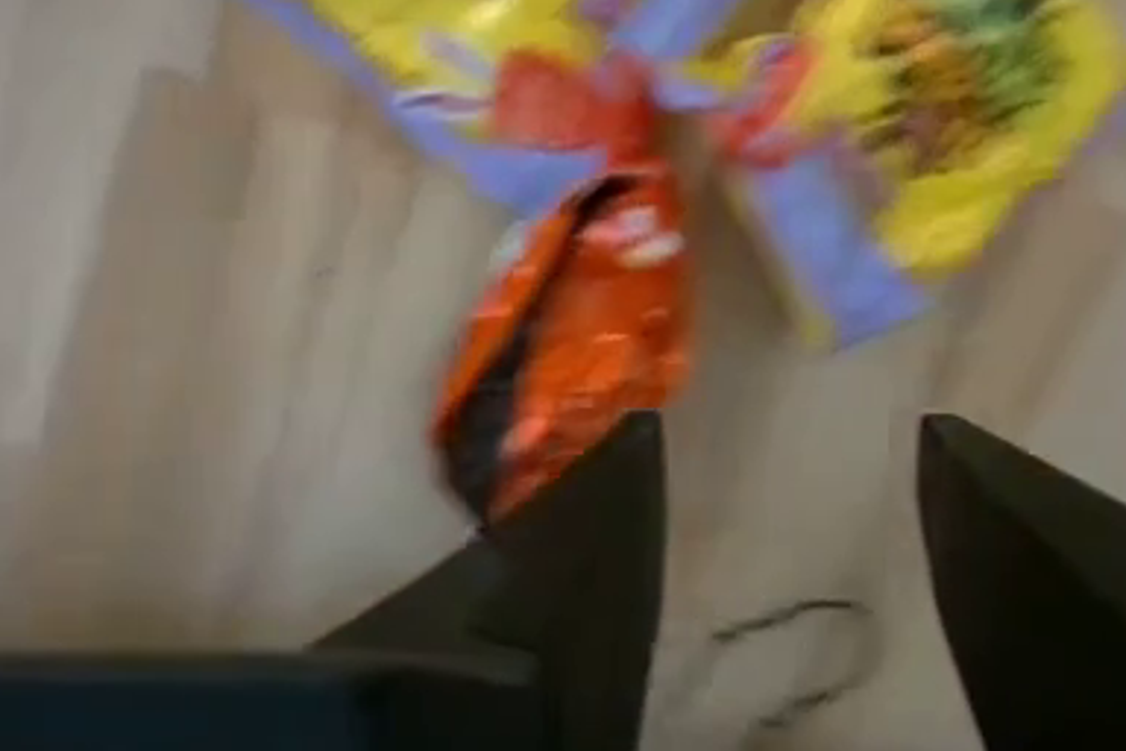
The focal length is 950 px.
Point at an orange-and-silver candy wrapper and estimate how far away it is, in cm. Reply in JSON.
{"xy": [573, 350], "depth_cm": 15.4}
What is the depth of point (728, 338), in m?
0.18
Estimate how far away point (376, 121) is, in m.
0.15
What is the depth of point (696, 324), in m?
0.18
